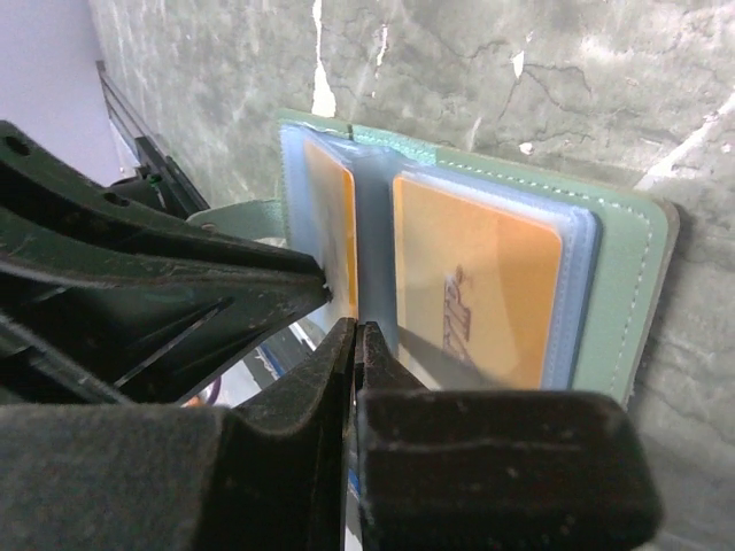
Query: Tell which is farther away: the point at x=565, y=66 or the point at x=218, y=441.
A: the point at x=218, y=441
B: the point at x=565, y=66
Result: B
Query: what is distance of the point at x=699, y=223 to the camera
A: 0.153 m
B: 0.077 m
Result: B
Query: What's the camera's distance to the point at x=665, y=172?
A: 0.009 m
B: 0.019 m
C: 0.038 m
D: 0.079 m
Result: D
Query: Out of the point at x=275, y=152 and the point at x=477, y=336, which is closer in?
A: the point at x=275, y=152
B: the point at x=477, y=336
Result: B
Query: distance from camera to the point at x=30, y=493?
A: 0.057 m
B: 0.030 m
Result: B
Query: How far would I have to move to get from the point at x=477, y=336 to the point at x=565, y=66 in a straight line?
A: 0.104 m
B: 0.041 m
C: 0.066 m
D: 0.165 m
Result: C
